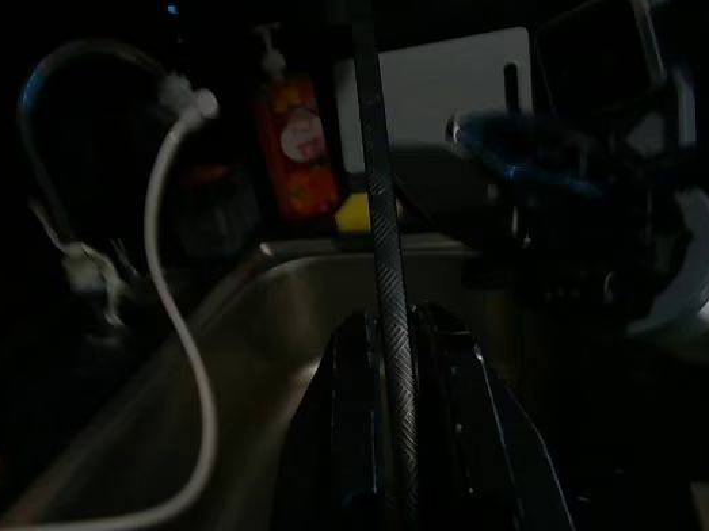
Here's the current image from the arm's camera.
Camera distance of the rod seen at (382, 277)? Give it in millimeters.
98 millimeters
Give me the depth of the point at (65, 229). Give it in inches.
20.5 inches
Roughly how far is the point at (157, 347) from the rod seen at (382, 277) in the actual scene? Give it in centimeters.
53.7 centimeters
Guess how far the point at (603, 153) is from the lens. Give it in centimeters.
19.8 centimeters
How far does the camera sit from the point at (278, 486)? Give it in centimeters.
7.0 centimeters
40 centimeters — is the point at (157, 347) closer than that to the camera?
No
